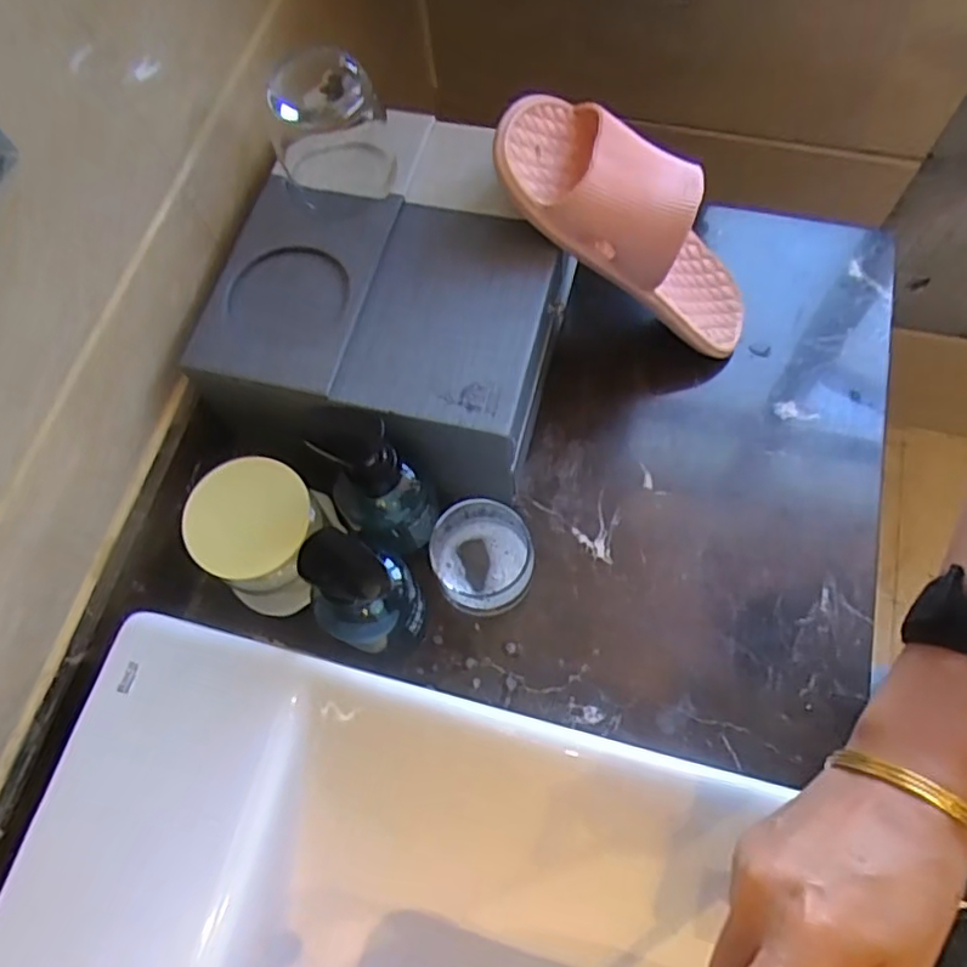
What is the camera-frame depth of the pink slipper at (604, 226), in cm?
50.9
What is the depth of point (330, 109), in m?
0.451
